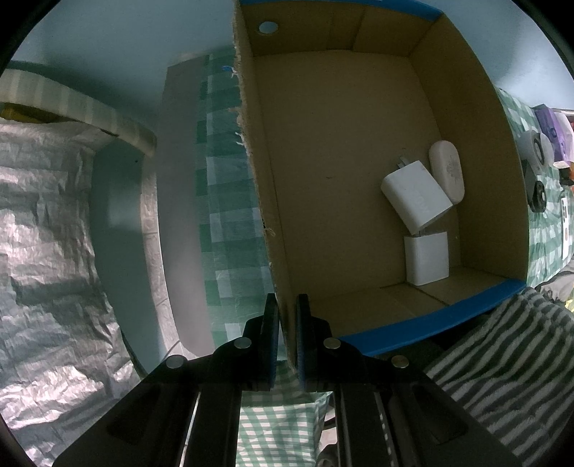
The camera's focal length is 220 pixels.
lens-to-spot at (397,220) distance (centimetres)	20.6
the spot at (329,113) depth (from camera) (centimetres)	20.5
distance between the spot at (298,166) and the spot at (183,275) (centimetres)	16.6
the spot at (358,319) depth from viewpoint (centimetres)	16.2
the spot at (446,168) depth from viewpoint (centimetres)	18.1
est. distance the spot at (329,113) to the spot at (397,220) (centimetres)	12.9
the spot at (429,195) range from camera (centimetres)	16.9
